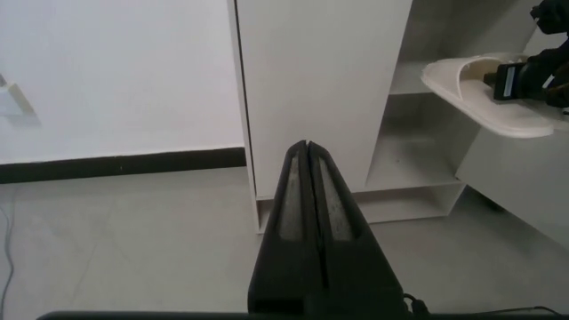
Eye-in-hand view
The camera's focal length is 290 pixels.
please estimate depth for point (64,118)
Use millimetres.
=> about 799 mm
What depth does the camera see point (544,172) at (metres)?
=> about 0.56 m
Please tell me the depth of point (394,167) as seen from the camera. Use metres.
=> about 0.76 m
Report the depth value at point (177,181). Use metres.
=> about 0.91 m
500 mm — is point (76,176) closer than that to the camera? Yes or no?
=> no
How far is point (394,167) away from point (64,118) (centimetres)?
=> about 91 cm
